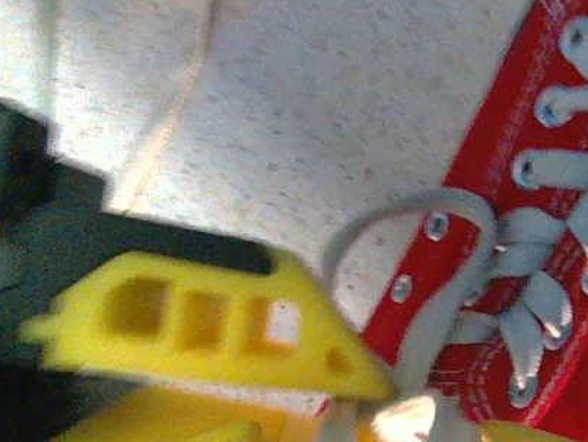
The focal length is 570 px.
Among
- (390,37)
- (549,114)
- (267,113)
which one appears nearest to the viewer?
(549,114)

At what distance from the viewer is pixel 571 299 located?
11.6 cm

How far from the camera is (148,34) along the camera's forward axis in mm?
288

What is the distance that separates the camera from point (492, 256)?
126 mm

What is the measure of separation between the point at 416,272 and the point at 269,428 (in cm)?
6.1

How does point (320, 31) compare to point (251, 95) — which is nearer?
point (320, 31)

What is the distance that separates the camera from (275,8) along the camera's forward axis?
23.7 cm

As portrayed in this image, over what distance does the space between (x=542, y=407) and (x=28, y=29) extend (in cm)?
35.2

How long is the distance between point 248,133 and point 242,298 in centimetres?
15.2

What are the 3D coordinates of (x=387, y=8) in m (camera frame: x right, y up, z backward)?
(0.034, 0.076, -0.204)

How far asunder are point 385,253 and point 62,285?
129mm

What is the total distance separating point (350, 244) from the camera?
21.0 cm

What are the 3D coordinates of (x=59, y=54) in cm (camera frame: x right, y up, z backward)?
(-13.0, 9.3, -33.8)

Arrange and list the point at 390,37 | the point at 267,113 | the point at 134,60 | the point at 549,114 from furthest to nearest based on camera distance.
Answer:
the point at 134,60 > the point at 267,113 > the point at 390,37 > the point at 549,114

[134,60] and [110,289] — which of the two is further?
[134,60]

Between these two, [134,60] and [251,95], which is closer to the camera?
[251,95]

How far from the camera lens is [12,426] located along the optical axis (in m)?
0.107

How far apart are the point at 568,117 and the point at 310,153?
0.381ft

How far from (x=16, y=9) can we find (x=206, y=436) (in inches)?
14.05

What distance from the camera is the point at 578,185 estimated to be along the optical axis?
0.391 ft

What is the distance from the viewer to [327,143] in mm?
221

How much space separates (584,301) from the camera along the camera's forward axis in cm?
12.0

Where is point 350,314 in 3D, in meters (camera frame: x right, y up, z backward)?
(0.022, -0.035, -0.214)
